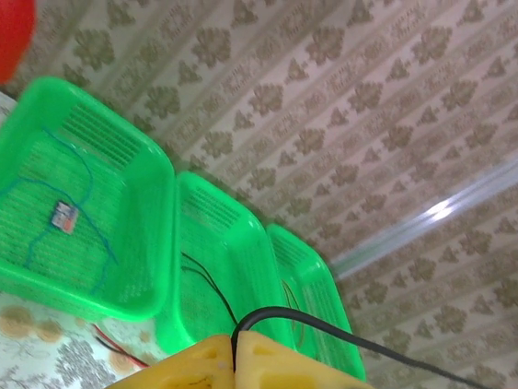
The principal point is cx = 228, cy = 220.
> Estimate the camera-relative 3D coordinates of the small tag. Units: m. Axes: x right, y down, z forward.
(-0.250, -0.007, 0.545)
